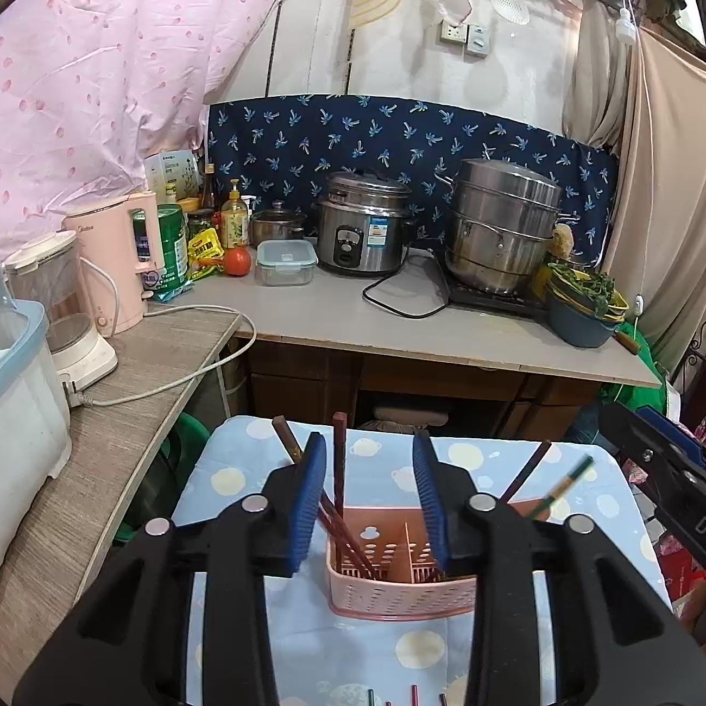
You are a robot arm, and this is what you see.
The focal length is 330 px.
Width-wise, the rice cooker located at x=365, y=228 comes in at 9.6in.
Of the pink slotted utensil holder located at x=400, y=590 and the counter located at x=422, y=326, the camera is closer to the pink slotted utensil holder.
The camera sees the rice cooker located at x=365, y=228 at a depth of 31.4in.
